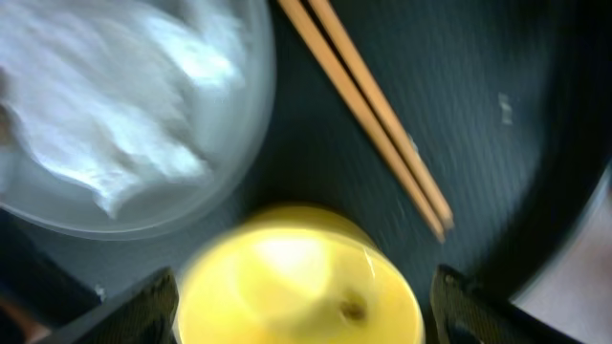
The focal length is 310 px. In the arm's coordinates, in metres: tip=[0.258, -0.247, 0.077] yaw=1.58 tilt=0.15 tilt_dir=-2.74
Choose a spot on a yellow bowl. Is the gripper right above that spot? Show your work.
Yellow bowl: at (296, 283)
Spot straight below the gripper: (315, 183)
Gap right in the picture ≈ -0.010 m
Gap up in the picture ≈ -0.069 m
Picture right, in the arm's axes = (cos(yaw), sin(yaw)) = (cos(1.58), sin(1.58)) = (-0.009, 1.000)
Picture up, in the arm's axes = (-sin(yaw), cos(yaw)) = (-1.000, -0.009)
Move = gap right * picture right + gap up * picture up = -0.010 * (-0.009, 1.000) + (-0.069) * (-1.000, -0.009) = (0.069, -0.009) m
Target = tip + move = (0.258, -0.247) + (0.069, -0.009) = (0.327, -0.256) m
Distance to move = sqrt(0.069^2 + (-0.009)^2) = 0.070 m
Lined up (within 0.02 m)? 0.070 >= 0.02, so no
